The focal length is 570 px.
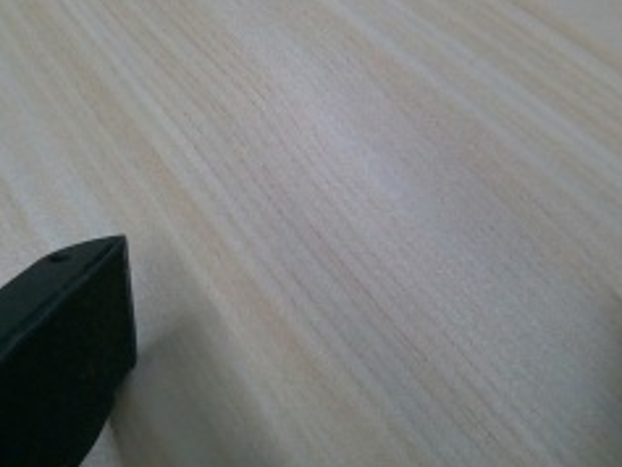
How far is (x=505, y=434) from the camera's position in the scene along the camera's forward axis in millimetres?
92

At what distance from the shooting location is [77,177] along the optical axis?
11.8 centimetres

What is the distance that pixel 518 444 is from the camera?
0.300 ft

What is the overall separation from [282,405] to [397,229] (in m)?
0.039

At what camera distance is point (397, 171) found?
0.377ft

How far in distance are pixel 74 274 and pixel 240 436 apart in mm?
39

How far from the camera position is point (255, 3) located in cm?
13.8

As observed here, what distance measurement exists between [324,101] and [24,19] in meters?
0.077

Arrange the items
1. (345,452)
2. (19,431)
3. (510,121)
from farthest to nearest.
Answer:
(510,121), (345,452), (19,431)

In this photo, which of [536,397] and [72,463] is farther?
[536,397]

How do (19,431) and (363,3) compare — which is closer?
(19,431)

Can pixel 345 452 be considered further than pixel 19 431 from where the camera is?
Yes

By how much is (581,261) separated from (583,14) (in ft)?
0.215

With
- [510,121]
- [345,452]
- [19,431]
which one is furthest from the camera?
[510,121]

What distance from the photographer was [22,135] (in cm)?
12.4

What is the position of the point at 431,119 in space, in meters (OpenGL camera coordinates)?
(0.026, 0.024, -0.120)

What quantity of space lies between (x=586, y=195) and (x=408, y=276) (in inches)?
1.59

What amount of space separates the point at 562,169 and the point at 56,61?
0.376ft

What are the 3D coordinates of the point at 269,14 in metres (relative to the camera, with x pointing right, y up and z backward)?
(-0.010, 0.053, -0.136)

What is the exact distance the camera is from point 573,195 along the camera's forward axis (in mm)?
111

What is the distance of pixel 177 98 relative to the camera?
4.96 inches

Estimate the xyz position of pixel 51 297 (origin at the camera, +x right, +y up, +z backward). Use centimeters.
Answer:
(-3.0, -0.7, -6.9)

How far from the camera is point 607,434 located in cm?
9.1
